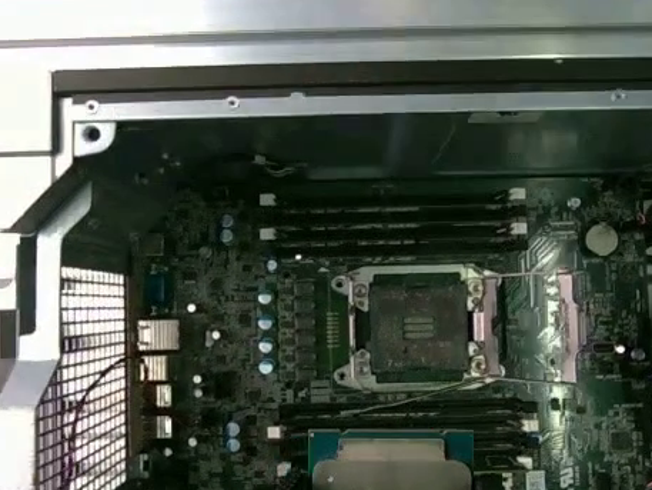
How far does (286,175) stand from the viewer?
341 mm

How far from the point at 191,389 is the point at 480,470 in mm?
178

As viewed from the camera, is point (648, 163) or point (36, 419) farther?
point (648, 163)

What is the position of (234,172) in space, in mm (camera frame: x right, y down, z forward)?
(-51, -41, 326)

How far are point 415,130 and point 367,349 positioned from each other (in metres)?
0.145

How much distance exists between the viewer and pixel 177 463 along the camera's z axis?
336mm

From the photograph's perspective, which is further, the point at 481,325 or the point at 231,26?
the point at 231,26

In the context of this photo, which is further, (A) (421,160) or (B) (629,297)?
(B) (629,297)

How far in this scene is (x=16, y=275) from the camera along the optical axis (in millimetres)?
217

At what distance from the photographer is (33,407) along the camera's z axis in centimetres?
19.6

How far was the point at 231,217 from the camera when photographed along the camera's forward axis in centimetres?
35.2

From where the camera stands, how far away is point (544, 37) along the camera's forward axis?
37.4 centimetres

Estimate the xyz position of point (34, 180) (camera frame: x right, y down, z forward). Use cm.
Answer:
(-10.3, -2.3, 20.7)

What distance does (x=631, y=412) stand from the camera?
1.080 feet

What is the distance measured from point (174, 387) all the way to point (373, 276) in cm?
13.6

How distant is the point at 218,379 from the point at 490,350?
163 mm

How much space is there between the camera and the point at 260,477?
33.5cm
